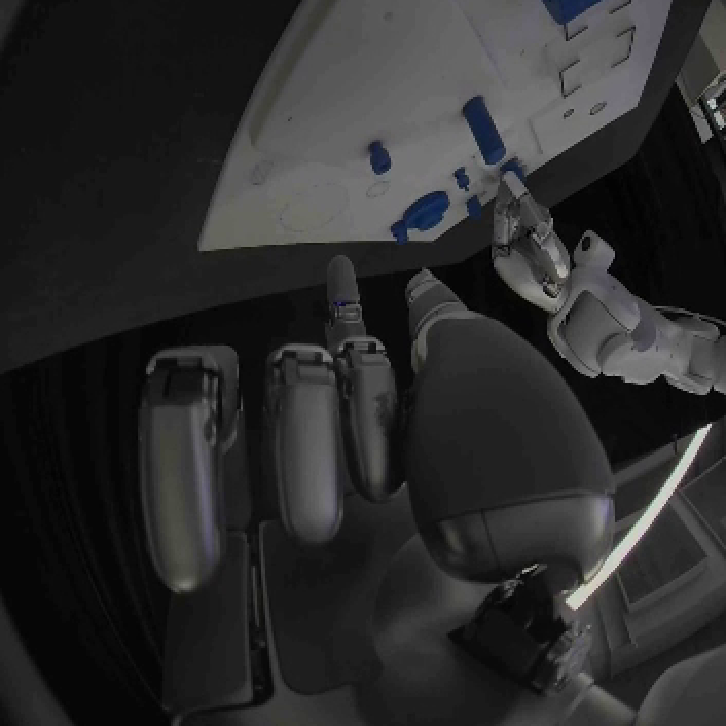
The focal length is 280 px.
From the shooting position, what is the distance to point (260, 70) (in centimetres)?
9.9

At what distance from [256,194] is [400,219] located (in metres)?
0.198

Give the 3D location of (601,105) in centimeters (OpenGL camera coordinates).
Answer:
(25.2, 22.0, -16.7)

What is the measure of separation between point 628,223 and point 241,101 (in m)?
1.715

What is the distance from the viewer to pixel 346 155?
154 millimetres

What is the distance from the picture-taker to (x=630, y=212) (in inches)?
35.16

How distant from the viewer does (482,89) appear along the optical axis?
0.129 meters

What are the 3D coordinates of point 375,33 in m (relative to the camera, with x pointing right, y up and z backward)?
(0.001, 0.111, -0.083)

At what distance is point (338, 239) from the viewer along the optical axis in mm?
306

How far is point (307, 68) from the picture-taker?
0.295 ft

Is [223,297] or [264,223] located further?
[223,297]

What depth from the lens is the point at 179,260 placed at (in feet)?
0.675

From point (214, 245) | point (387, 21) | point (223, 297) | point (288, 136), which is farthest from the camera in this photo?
point (223, 297)

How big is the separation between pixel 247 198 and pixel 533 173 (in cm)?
40.5

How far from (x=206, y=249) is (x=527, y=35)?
27.2 cm

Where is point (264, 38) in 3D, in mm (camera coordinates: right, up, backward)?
(-49, 113, -84)

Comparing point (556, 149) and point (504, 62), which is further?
point (556, 149)

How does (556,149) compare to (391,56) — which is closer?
(391,56)

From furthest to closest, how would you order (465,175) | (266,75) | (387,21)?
(465,175)
(266,75)
(387,21)

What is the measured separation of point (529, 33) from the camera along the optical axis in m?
0.100

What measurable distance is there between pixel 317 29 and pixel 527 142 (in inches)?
10.50

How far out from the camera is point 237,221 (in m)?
0.191

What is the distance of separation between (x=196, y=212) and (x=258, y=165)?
5.9 cm
